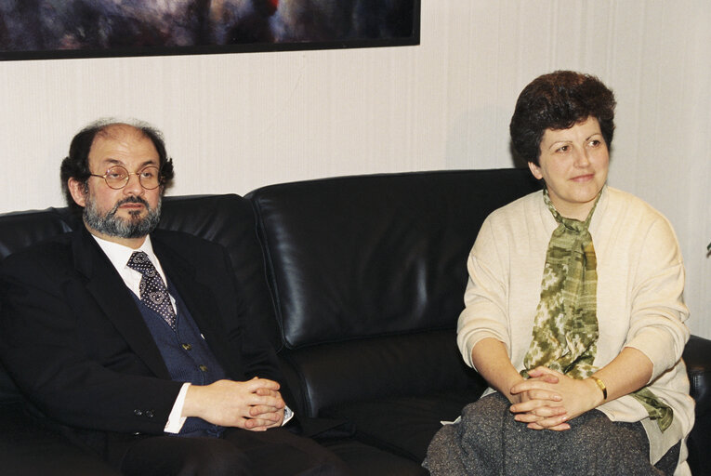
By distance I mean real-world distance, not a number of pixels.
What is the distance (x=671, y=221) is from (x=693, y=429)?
1371mm

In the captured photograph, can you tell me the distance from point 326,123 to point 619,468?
148cm

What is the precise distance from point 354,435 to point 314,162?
39.1 inches

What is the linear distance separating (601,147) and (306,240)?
87 cm

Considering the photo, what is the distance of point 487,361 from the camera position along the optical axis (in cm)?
237

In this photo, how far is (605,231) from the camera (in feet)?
8.03

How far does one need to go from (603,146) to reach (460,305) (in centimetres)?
69

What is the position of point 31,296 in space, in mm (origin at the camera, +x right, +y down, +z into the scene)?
(-765, 137, 2199)

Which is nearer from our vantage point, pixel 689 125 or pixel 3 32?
pixel 3 32

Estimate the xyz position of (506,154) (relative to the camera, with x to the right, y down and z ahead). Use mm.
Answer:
(547, -302, 3389)

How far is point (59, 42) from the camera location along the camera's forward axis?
260cm

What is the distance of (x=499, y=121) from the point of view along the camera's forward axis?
3.36m

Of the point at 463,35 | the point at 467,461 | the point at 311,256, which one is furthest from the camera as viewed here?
the point at 463,35

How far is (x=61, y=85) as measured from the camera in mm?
2645

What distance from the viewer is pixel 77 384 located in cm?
212

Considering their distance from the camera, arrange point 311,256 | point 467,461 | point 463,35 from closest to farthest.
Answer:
point 467,461 < point 311,256 < point 463,35

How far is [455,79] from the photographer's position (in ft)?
10.7

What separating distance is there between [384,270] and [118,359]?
0.89 m

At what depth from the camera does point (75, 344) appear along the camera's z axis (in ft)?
7.16

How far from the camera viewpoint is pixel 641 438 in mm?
2264

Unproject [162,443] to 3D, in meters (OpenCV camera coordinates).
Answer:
(-0.42, 0.45, 2.05)

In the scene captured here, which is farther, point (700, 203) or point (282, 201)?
point (700, 203)

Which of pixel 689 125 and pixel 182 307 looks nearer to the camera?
pixel 182 307
